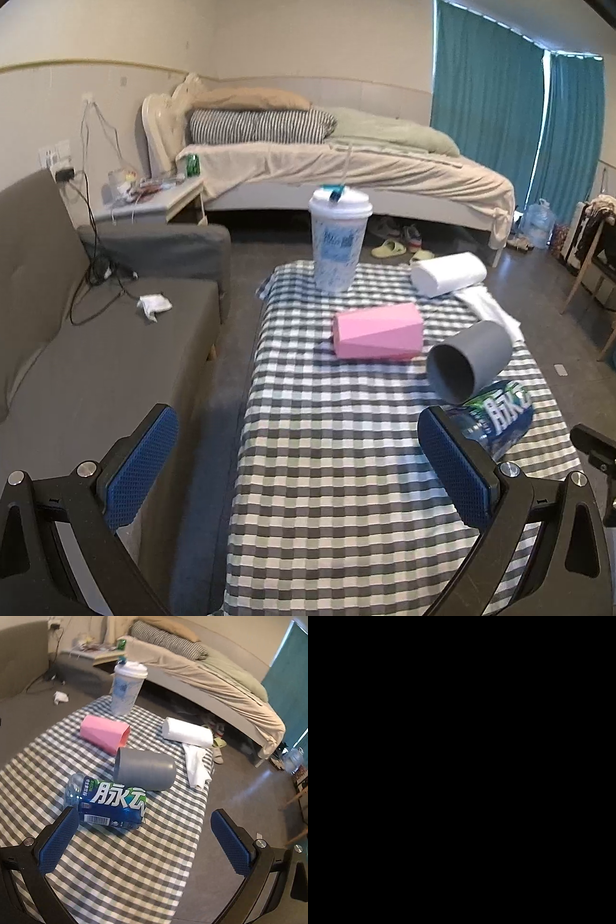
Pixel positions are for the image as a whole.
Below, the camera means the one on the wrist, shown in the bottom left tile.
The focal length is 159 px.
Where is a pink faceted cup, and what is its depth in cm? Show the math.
Position in the image: (105, 734)
Edge pixels: (100, 748), (107, 718)
Span in the image = √((107 − 100)² + (748 − 718)²) = 31 px
Real span ≈ 6.1 cm
Distance = focal length × real span / span in the image = 159 × 6.1 / 31 = 31.3 cm
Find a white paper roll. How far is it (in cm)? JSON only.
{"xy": [187, 733], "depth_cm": 40.5}
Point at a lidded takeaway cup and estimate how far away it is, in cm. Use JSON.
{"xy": [126, 689], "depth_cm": 36.2}
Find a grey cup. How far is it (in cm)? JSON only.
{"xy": [146, 770], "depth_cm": 25.4}
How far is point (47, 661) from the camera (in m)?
0.747
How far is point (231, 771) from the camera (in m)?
1.285
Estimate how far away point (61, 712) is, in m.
0.663
